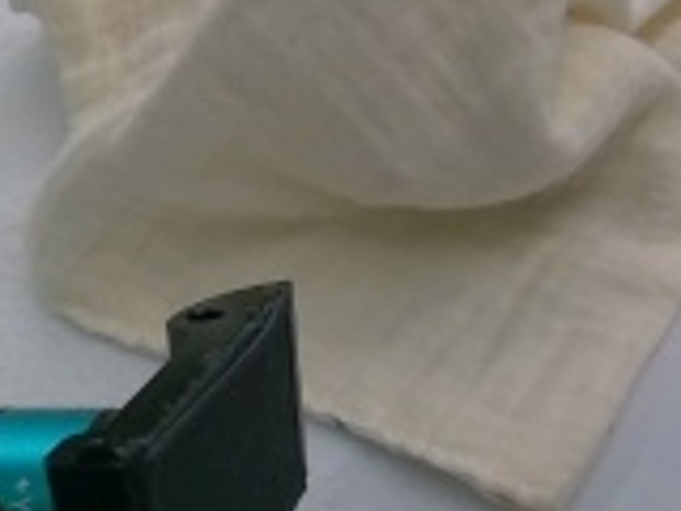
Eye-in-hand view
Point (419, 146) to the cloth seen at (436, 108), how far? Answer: Point (419, 146) and the cloth seen at (436, 108) sit about 0.8 cm from each other.
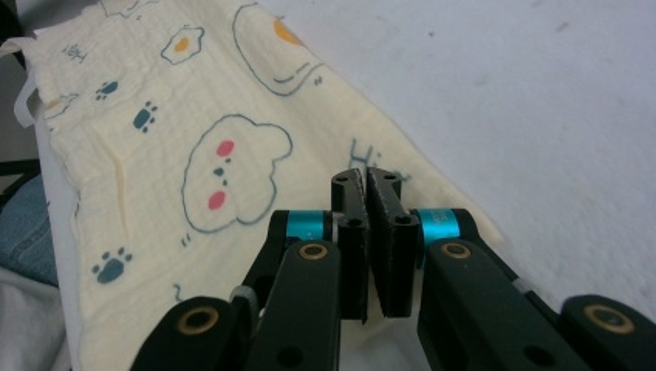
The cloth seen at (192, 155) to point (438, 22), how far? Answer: The cloth seen at (192, 155) and point (438, 22) sit about 12.1 cm from each other.
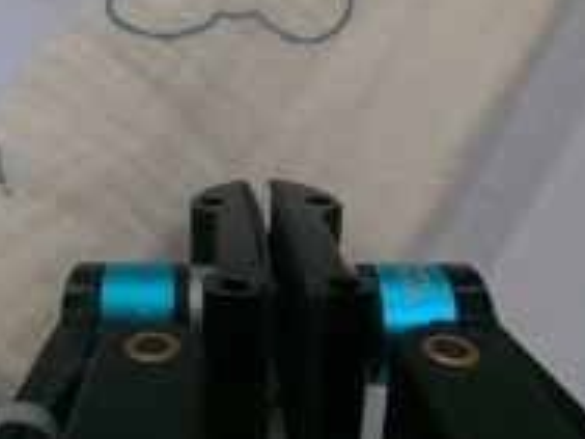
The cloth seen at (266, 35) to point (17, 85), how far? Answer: The cloth seen at (266, 35) and point (17, 85) sit about 4.7 cm from each other.
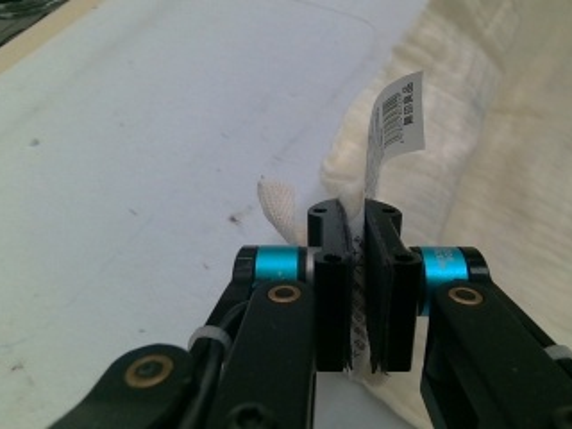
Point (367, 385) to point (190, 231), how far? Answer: Point (367, 385) and point (190, 231) sit about 11.0 cm from each other.
